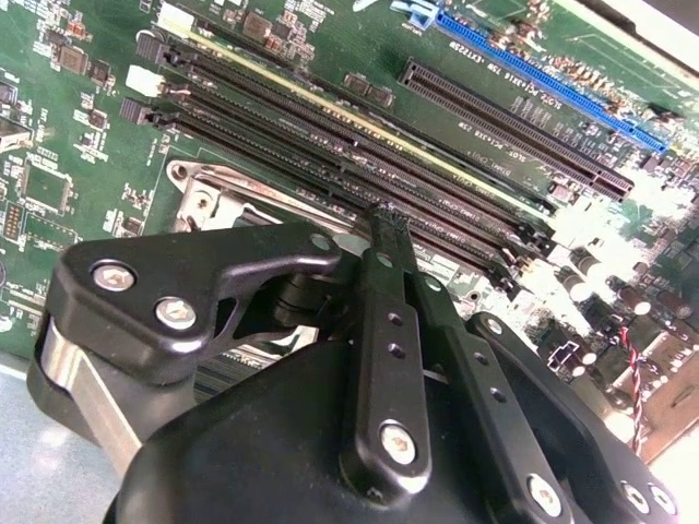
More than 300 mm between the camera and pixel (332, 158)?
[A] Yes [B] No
[B] No
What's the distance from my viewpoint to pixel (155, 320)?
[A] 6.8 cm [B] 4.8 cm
[A] 6.8 cm
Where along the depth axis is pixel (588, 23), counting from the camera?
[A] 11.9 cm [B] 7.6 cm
[B] 7.6 cm
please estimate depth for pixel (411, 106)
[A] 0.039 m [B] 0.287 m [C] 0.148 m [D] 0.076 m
[C] 0.148 m
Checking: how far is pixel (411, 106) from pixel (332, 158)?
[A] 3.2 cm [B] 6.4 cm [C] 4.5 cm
[A] 3.2 cm
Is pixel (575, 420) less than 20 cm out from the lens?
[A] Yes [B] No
[A] Yes
